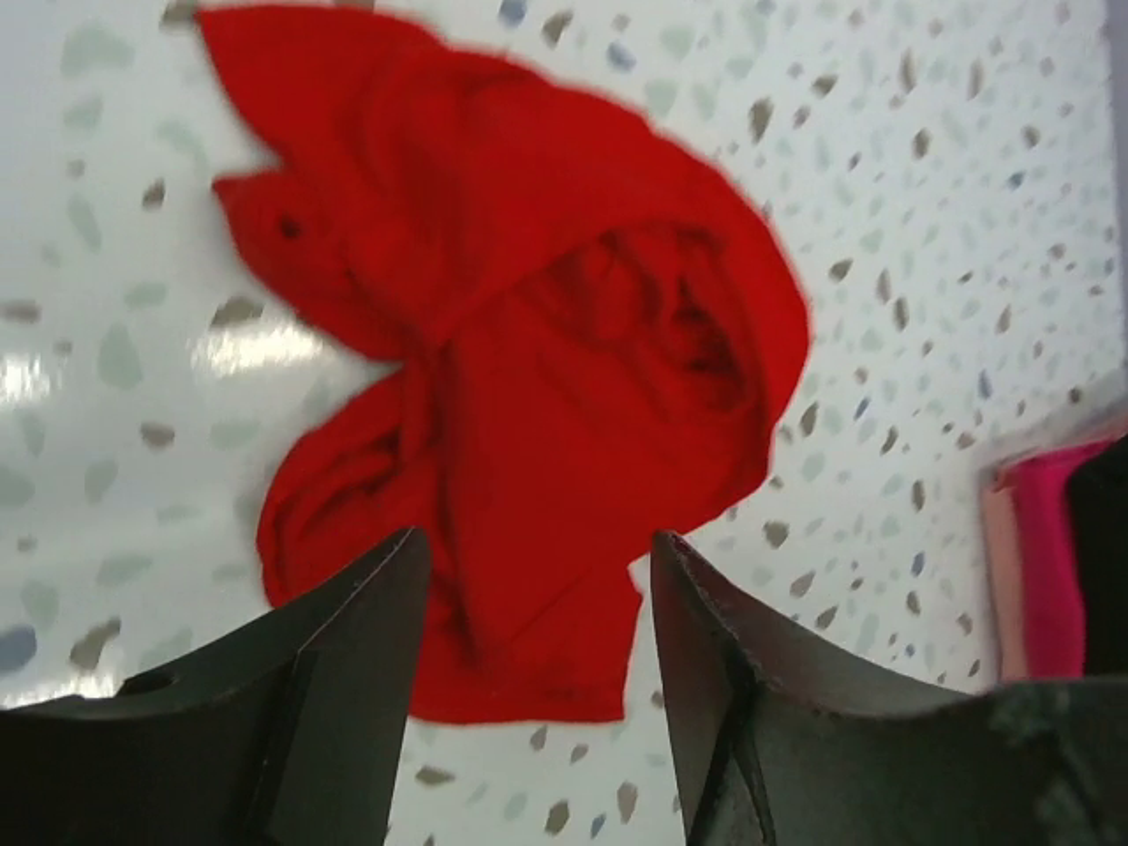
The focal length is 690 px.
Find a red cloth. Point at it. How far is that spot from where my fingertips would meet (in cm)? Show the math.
Where the fingertips would meet: pixel (537, 542), depth ≈ 14.8 cm
Red cloth: pixel (586, 304), depth ≈ 24.8 cm
Forward = object depth - fingertip depth = 24.8 - 14.8 = 10.0 cm
Right of the fingertips ≈ 1.2 cm
Down from the fingertips ≈ -6.9 cm
Total distance = √(forward² + right² + down²) = √(10.0² + 1.2² + (-6.9)²) = 12.2 cm
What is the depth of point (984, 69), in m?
0.47
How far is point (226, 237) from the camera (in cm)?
25.2
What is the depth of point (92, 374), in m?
0.23
